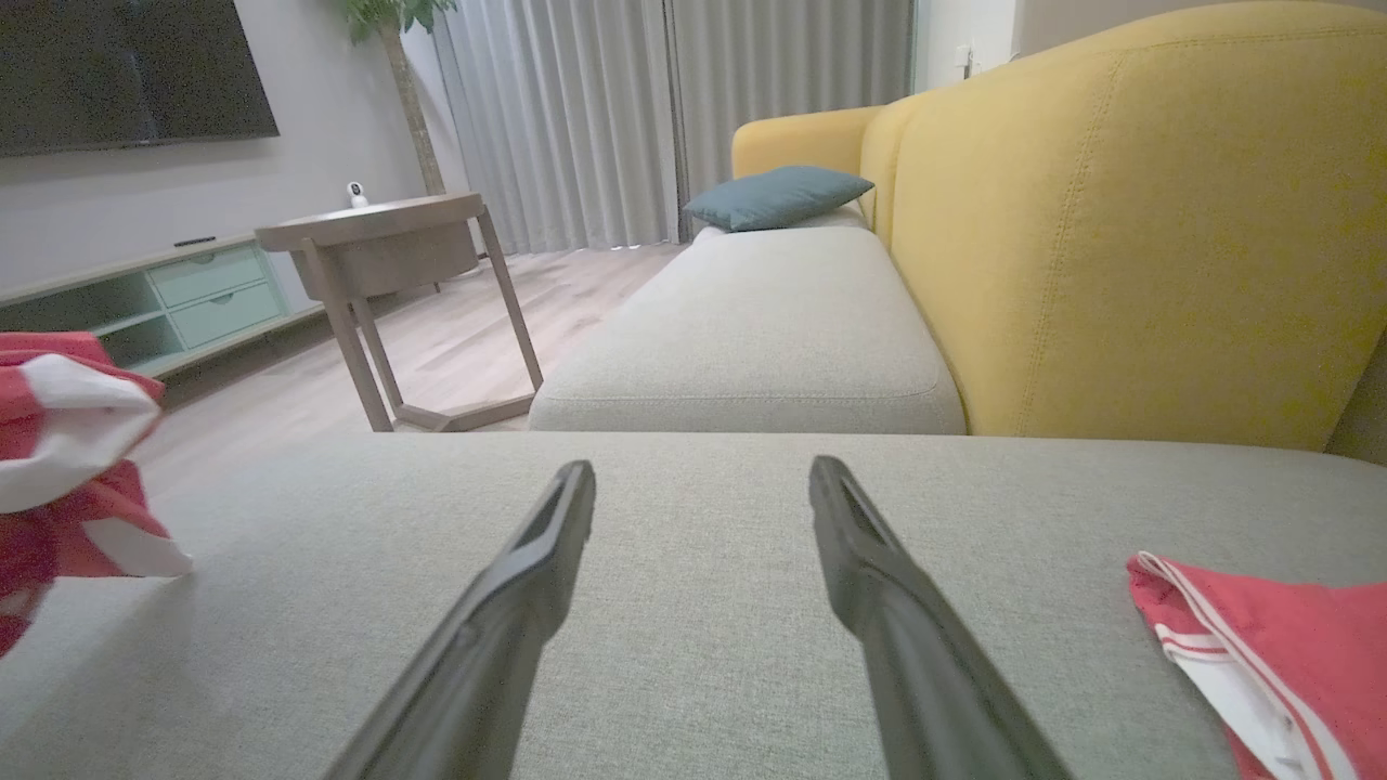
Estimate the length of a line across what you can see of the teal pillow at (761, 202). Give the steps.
True span: about 51.2 cm
Endpoints: (700, 218), (859, 177)
Apparent span = sqrt((859 - 700)^2 + (218 - 177)^2) = 164 px
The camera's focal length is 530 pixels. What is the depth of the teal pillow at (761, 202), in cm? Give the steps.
Depth = focal length * true span / apparent span = 530 * 51.2 / 164 = 165.5 cm
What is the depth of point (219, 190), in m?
2.237
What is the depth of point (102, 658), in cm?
31.5
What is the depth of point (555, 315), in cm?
239.5
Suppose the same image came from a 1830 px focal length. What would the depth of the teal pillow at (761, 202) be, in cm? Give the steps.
Depth = focal length * true span / apparent span = 1830 * 51.2 / 164 = 571.3 cm
